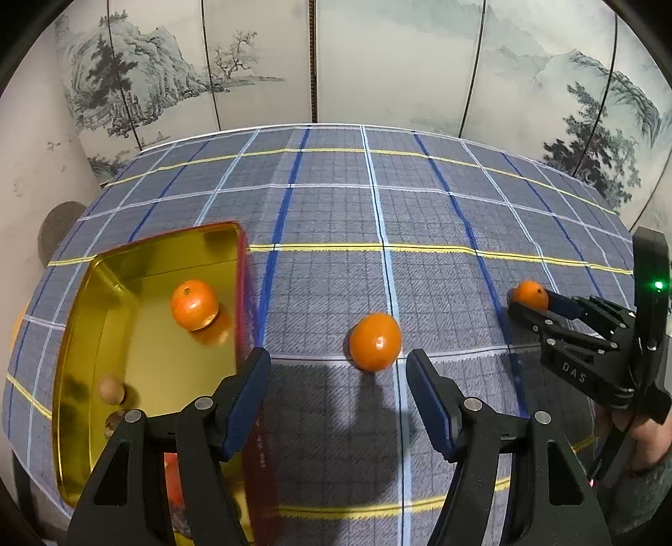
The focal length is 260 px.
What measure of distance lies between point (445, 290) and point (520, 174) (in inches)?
14.88

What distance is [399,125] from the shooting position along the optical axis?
0.719 metres

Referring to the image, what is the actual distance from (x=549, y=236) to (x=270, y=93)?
2.953 feet

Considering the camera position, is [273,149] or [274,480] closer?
[274,480]

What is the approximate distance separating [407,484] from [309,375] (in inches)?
4.07

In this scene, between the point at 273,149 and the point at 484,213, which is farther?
the point at 273,149

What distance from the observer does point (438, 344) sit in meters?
0.185

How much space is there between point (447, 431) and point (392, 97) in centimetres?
86.3

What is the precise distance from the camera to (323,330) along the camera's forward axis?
0.193 metres

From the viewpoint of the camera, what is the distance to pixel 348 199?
0.289 meters

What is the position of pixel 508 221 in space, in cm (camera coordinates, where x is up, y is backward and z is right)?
(8.4, -28.1, 23.0)

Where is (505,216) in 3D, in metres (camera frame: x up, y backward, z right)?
(0.093, -0.287, 0.230)

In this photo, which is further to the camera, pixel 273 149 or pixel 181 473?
pixel 273 149

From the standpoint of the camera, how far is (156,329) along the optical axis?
185 mm

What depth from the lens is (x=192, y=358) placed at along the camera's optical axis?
0.174 m

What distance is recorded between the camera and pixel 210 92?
746 mm

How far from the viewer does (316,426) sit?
0.151 metres

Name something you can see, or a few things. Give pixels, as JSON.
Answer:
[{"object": "small tan fruit", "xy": [112, 390]}, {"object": "gold-lined toffee tin", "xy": [84, 302]}]
